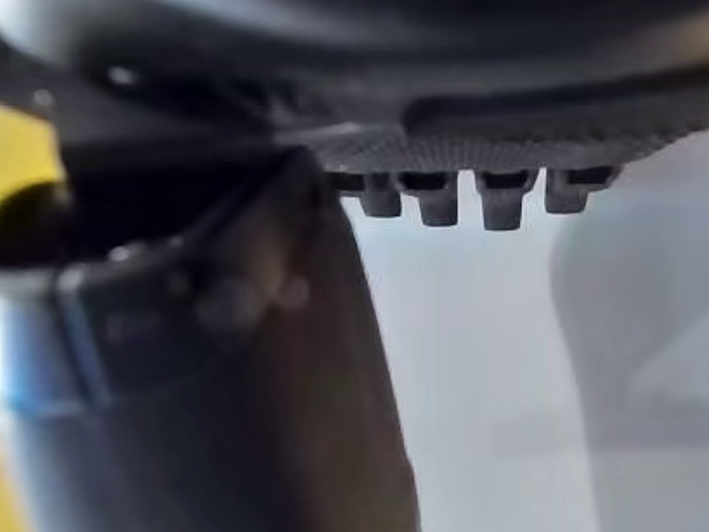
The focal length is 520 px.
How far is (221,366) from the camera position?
5.5cm

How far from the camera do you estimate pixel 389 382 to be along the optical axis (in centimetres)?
7.5

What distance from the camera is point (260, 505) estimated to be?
0.189 feet

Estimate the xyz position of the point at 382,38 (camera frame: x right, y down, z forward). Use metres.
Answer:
(0.002, -0.020, 0.045)

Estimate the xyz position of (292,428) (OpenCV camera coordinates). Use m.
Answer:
(-0.007, 0.018, 0.059)

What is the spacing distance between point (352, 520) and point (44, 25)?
0.061 metres

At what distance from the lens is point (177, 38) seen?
0.159ft

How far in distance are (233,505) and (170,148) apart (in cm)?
3.7

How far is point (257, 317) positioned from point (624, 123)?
0.136ft

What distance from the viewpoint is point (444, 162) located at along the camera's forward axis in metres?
0.065

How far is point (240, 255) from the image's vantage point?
0.054m

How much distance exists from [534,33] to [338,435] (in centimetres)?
4.9

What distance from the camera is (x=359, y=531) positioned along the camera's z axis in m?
0.066

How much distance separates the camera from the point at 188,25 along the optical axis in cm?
4.7

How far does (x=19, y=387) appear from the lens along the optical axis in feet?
0.180

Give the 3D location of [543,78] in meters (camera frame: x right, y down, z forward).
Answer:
(0.017, -0.017, 0.044)

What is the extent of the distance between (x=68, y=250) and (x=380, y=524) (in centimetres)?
4.9

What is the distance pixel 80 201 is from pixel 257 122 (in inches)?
0.76
